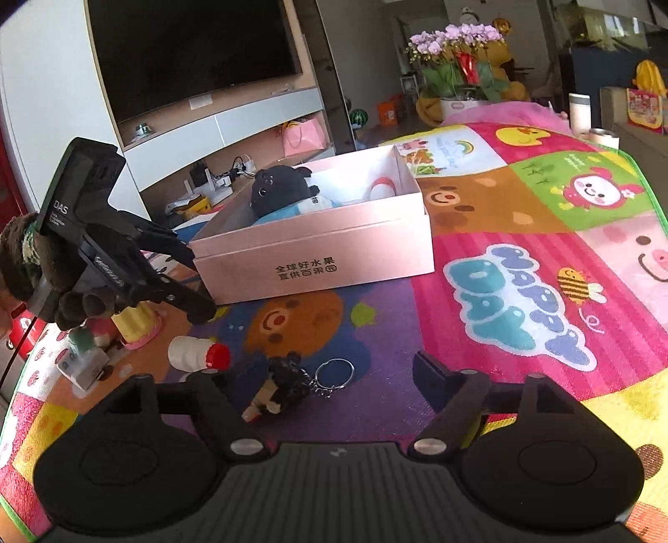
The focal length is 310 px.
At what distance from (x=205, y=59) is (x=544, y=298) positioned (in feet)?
6.349

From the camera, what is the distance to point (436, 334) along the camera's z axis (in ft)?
0.623

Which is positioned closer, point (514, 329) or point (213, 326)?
point (514, 329)

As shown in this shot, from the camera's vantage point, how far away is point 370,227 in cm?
22.2

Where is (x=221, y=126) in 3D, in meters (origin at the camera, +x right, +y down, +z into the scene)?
(-0.631, -0.834, 1.441)

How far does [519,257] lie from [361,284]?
0.143 metres

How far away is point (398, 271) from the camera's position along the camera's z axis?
9.55 inches

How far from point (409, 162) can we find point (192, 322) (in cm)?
42.5

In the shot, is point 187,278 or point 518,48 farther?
point 518,48

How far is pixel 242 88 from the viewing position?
1.676m

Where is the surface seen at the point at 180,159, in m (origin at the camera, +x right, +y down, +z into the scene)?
(-0.752, -0.580, 1.261)

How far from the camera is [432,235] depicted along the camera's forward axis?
0.954ft

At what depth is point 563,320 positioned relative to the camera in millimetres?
176

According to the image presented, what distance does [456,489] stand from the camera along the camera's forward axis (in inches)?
1.73

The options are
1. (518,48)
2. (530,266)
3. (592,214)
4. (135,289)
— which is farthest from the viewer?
(518,48)

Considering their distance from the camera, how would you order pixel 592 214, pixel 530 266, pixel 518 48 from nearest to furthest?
pixel 530 266 < pixel 592 214 < pixel 518 48

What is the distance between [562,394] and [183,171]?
6.227ft

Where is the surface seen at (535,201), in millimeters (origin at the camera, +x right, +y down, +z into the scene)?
(249, -101, 328)

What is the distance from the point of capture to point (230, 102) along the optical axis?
1624 millimetres

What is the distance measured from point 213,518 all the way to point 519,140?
602mm

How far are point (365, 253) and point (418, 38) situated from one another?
128.5 cm

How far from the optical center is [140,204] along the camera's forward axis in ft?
3.588

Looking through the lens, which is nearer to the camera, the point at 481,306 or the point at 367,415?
the point at 367,415
